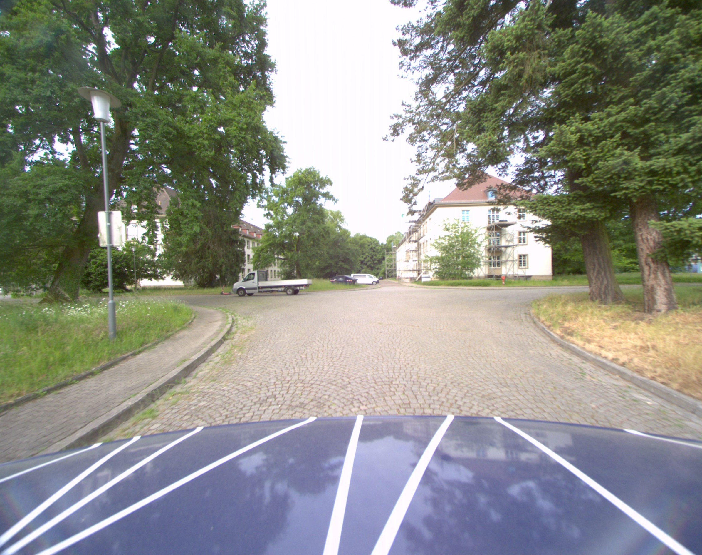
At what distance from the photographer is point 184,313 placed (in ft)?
35.4

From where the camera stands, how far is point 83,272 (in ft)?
52.9

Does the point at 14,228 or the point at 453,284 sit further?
the point at 453,284

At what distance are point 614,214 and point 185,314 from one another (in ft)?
45.7

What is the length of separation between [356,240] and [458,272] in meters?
47.6

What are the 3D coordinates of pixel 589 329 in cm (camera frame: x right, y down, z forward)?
(600, 129, 648)

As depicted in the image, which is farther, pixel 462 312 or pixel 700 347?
pixel 462 312

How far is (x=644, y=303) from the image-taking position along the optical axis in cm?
626

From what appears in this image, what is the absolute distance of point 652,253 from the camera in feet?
19.9

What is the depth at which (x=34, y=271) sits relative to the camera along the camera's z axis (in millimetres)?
17085

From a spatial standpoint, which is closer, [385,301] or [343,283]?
[385,301]

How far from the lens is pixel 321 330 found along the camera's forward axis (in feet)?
26.8

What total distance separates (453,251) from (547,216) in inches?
1117

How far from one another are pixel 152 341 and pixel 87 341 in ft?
3.77

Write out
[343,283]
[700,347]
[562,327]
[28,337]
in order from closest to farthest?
[700,347], [28,337], [562,327], [343,283]

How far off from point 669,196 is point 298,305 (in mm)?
14470

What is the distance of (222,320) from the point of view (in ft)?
36.1

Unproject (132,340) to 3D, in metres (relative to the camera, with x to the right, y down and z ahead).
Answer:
(-4.88, 1.41, 6.15)

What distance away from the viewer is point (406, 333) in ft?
25.4

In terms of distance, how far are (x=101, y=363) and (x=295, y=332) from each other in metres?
4.27

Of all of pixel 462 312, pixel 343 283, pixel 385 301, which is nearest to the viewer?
pixel 462 312

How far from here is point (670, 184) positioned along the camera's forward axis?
5.06 meters

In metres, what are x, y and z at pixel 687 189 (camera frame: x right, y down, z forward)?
(6.37, -1.66, 4.86)
